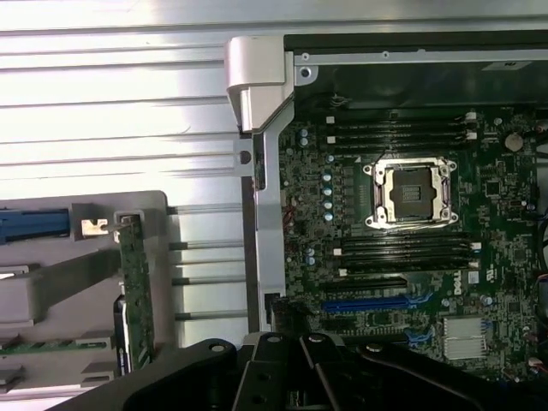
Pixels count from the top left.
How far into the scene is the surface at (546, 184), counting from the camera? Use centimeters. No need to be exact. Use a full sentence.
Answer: The surface at (546, 184) sits 37 centimetres from the camera.
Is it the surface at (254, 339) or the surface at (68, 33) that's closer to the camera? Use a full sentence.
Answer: Of the surface at (68, 33) and the surface at (254, 339), the one nearer the lens is the surface at (254, 339).
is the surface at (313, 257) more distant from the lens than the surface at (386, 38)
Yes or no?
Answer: yes
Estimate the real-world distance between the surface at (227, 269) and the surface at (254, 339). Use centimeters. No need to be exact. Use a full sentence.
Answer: As the crow flies, the surface at (227, 269) to the surface at (254, 339) is 27 centimetres.
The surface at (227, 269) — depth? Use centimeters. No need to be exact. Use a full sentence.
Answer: Along the camera's viewing axis, the surface at (227, 269) is 38 centimetres out.
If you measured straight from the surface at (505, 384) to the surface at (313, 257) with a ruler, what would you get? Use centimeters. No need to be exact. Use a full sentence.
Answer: The surface at (505, 384) and the surface at (313, 257) are 26 centimetres apart.
